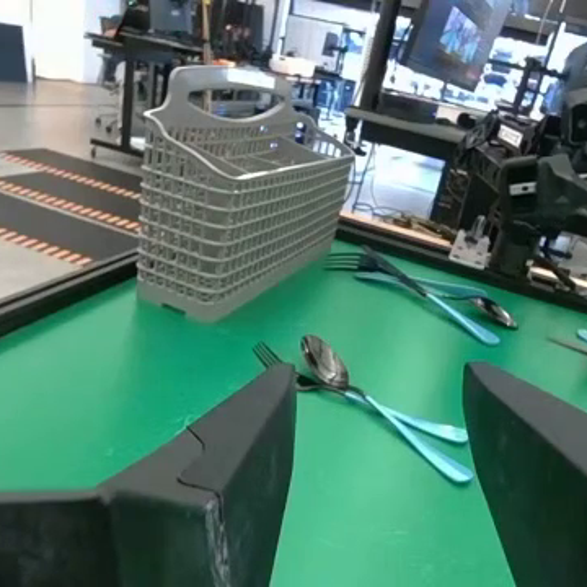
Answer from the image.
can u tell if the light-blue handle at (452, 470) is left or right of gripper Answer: right
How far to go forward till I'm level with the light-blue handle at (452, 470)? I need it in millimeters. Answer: approximately 194 millimeters
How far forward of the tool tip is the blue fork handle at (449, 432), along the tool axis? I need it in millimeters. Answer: approximately 235 millimeters
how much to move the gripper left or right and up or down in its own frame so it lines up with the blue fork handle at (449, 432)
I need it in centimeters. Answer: right 7.3 centimeters, then down 16.9 centimeters
